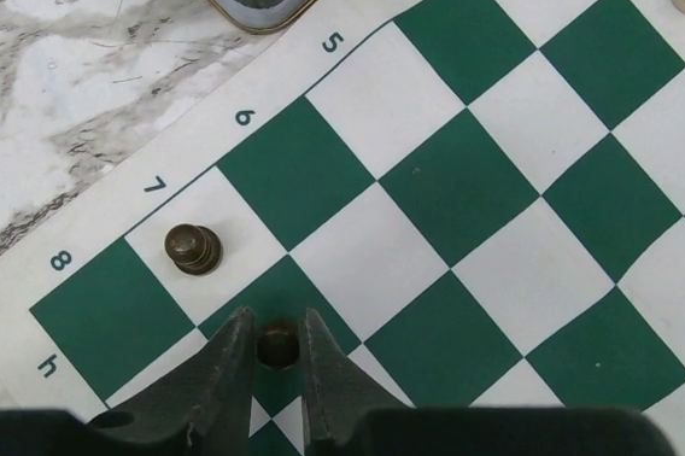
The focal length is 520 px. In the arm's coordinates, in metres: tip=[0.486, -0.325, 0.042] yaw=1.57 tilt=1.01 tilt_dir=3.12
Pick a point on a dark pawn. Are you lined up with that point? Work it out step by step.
Dark pawn: pixel (276, 342)
Going straight down, the gripper lands at: (276, 321)
Error right in the image ≈ 0.000 m
Error up in the image ≈ -0.006 m
Image right, in the arm's axes = (cos(yaw), sin(yaw)) = (cos(1.57), sin(1.57)) = (0.001, 1.000)
Image up, in the arm's axes = (-sin(yaw), cos(yaw)) = (-1.000, 0.001)
Move = error right × image right + error up × image up = 0.000 × (0.001, 1.000) + (-0.006) × (-1.000, 0.001) = (0.006, 0.000) m
New position = tip + move = (0.486, -0.325) + (0.006, 0.000) = (0.492, -0.325) m
Length of the move = √(0.006² + 0.000²) = 0.006 m
Lined up (within 0.02 m)? 0.006 < 0.02, so yes
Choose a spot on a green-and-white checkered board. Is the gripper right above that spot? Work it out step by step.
Green-and-white checkered board: pixel (490, 173)
Going straight down, the gripper lands at: (276, 321)
Error right in the image ≈ 0.069 m
Error up in the image ≈ 0.049 m
Image right, in the arm's axes = (cos(yaw), sin(yaw)) = (cos(1.57), sin(1.57)) = (0.001, 1.000)
Image up, in the arm's axes = (-sin(yaw), cos(yaw)) = (-1.000, 0.001)
Move = error right × image right + error up × image up = 0.069 × (0.001, 1.000) + 0.049 × (-1.000, 0.001) = (-0.049, 0.069) m
New position = tip + move = (0.486, -0.325) + (-0.049, 0.069) = (0.437, -0.256) m
Length of the move = √((-0.049)² + 0.069²) = 0.085 m
Lined up (within 0.02 m)? 0.085 ≥ 0.02, so no
